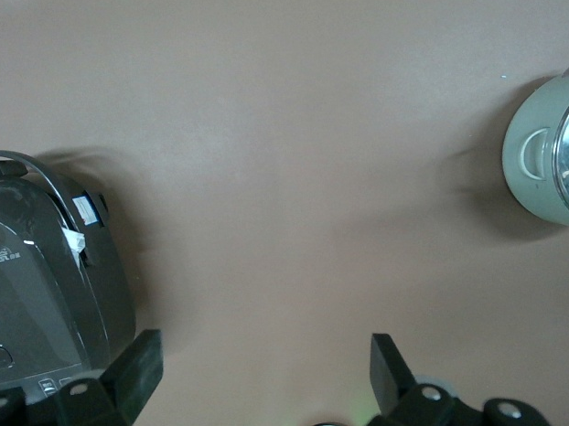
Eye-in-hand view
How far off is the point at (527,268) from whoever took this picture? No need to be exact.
629 mm.
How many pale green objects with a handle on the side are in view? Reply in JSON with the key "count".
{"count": 1}
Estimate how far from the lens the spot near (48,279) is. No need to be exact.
496 mm.
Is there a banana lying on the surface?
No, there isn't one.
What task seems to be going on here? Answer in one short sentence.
The gripper is open above a mostly bare surface with what look like kitchen appliances at the sides, but the exact task isn't clear.
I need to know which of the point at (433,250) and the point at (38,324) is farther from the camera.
The point at (433,250).
